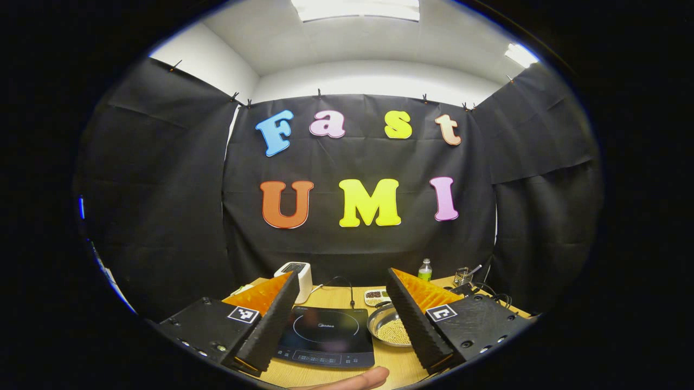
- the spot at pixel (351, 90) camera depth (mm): 1189
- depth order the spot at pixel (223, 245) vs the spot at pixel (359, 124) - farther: spot at pixel (359, 124)
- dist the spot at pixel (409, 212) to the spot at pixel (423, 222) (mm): 108
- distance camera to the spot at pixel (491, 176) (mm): 824
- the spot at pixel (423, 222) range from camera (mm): 859
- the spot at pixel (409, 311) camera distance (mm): 79
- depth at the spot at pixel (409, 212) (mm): 882
